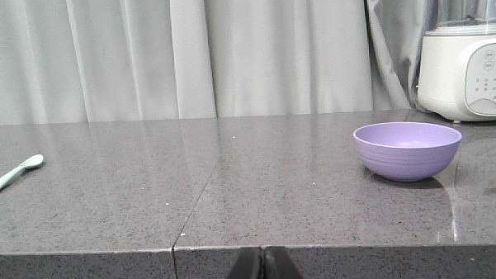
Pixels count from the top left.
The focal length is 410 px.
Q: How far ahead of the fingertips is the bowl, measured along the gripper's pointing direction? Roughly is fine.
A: 37 cm from the fingertips.
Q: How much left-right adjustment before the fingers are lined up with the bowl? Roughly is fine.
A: Approximately 17 cm to the right.
